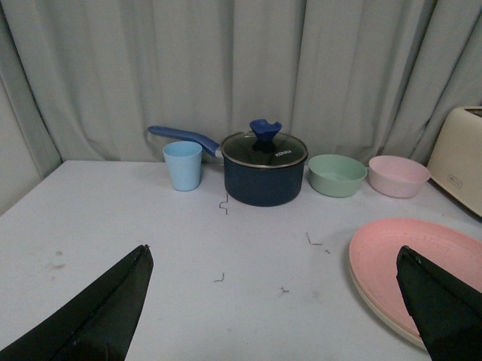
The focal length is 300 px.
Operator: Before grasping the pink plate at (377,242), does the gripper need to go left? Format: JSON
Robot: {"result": false}
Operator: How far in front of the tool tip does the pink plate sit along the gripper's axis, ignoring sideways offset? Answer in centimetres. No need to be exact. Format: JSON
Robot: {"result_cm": 28}
